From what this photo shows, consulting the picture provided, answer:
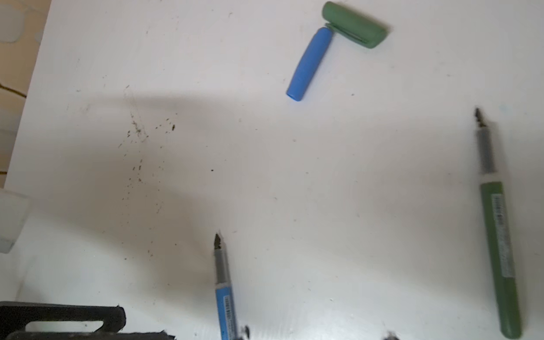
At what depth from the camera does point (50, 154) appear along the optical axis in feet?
1.577

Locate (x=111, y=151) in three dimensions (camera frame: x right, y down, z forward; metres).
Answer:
(-0.193, -0.020, 0.394)

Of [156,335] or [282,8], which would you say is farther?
[282,8]

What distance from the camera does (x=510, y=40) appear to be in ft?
0.550

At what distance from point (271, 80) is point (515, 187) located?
203 millimetres

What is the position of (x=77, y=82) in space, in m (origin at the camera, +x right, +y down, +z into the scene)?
(-0.275, -0.117, 0.477)

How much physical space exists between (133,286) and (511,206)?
342 millimetres

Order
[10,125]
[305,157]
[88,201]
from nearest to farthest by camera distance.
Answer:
[305,157], [88,201], [10,125]

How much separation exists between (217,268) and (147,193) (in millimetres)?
129

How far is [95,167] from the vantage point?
406mm

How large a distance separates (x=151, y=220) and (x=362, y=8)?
27.8 cm

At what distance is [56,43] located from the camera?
1.778 feet

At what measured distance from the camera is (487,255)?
0.152 m

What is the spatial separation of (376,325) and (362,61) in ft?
0.591

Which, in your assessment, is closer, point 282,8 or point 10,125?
point 282,8

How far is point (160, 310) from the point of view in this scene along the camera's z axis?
29.4cm

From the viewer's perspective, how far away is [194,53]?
340mm

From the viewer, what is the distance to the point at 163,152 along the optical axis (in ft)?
1.106

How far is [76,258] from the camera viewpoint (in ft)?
1.287

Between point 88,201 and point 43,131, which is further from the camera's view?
point 43,131

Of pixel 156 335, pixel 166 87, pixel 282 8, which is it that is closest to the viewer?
pixel 156 335

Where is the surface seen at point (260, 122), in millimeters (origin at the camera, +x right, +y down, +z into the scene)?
(-8, -39, 268)

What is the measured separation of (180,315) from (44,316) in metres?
0.096
